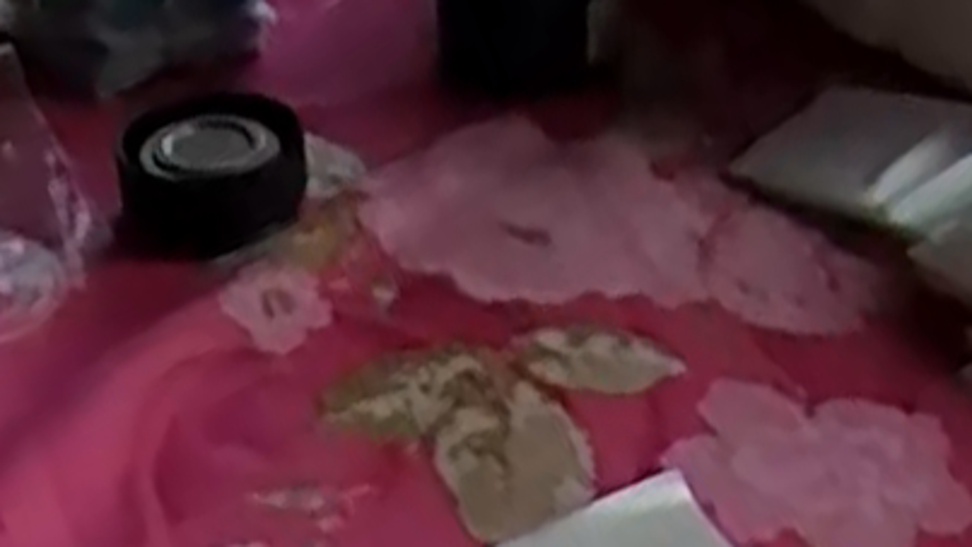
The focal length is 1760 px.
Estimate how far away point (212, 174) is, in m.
0.62
